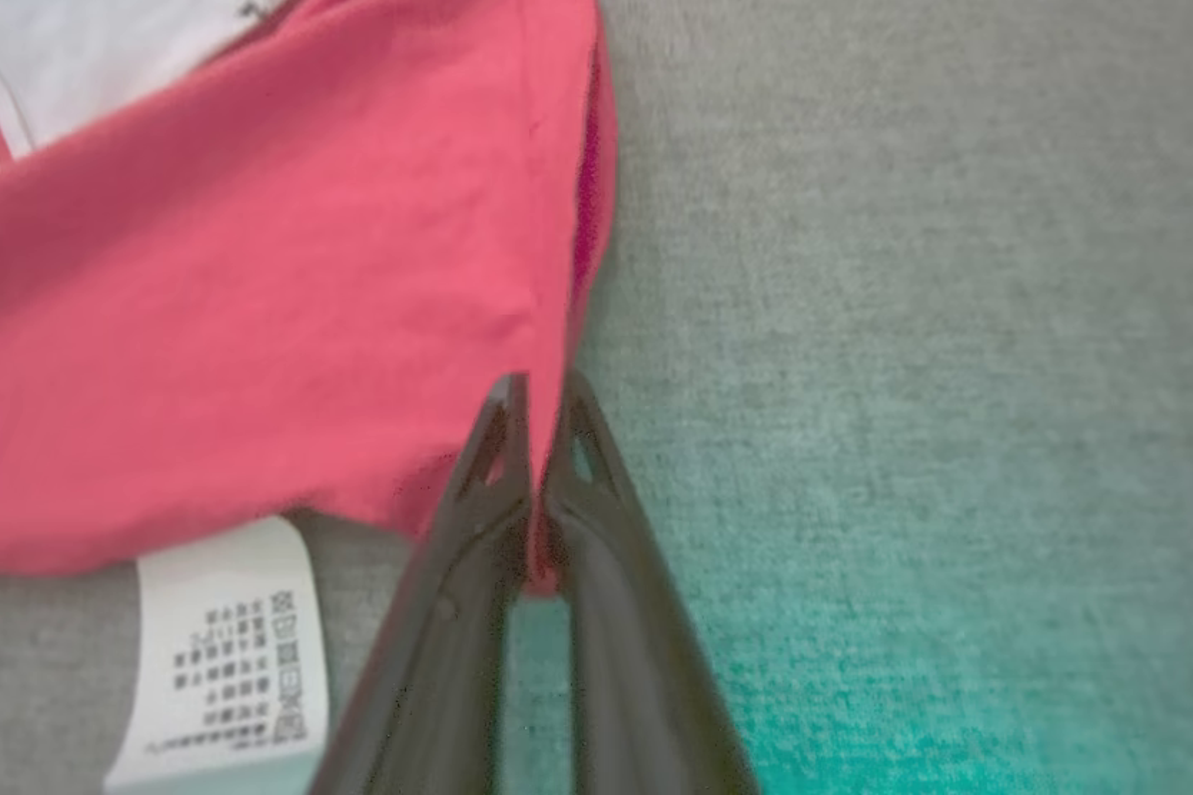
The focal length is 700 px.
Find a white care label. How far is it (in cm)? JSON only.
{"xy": [229, 638], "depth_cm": 9.6}
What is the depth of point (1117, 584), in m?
0.086
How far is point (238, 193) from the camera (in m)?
0.133
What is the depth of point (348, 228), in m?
0.125
